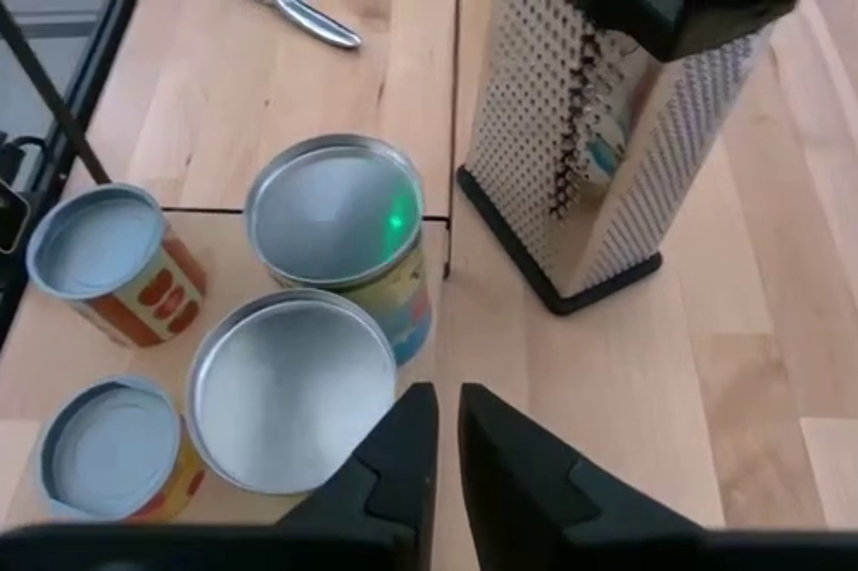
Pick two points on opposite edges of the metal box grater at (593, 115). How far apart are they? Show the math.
Physical span ≈ 12.2 cm
Opposite edges: (485, 59), (698, 169)
Span in pixels = √((698 - 485)² + (169 - 59)²) = 240 px
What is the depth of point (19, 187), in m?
0.41
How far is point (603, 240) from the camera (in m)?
0.29
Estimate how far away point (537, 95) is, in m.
0.27
